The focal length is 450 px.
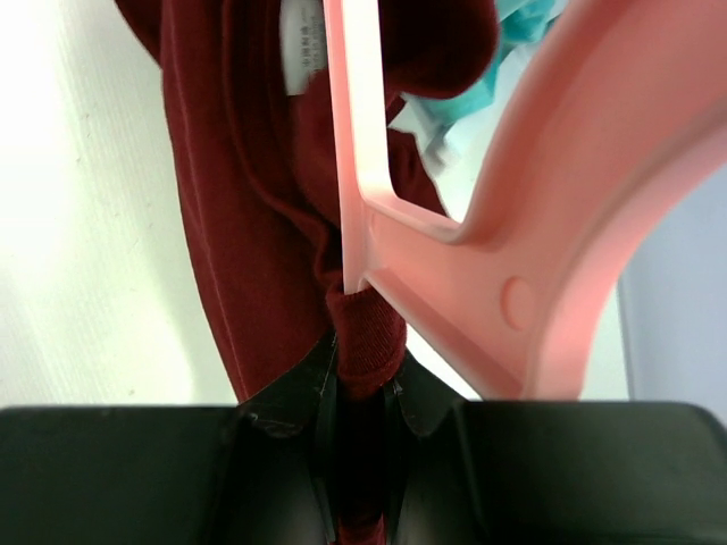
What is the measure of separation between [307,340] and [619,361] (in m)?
0.626

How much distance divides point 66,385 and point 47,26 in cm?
27.6

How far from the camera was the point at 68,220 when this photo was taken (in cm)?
34.7

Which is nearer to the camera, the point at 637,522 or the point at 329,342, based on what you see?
the point at 637,522

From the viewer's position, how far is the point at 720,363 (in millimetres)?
551

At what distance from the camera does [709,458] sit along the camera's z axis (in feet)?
0.100

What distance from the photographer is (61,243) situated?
34.6 centimetres

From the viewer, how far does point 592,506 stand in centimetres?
2.9

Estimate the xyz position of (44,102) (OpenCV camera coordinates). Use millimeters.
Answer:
(-238, -127, 335)

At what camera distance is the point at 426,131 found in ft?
1.558

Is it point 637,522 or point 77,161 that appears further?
point 77,161

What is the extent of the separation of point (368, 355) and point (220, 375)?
13.35 inches

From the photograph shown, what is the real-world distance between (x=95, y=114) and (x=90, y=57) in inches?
1.70

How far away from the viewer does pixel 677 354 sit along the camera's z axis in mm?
596

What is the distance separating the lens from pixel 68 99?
0.341 metres

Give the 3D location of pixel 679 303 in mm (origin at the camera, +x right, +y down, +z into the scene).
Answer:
(417, 43, 575)

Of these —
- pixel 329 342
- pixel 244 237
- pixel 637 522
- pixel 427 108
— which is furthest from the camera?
pixel 427 108
